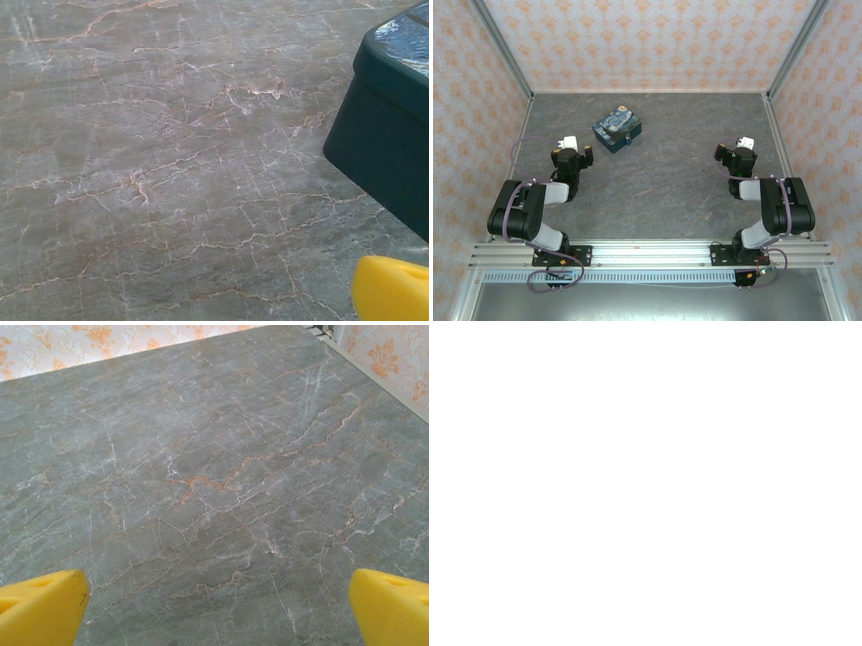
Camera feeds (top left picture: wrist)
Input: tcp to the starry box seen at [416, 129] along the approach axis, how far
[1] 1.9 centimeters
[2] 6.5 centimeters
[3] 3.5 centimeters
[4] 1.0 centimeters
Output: 2
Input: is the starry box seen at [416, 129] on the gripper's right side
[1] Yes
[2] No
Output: 1
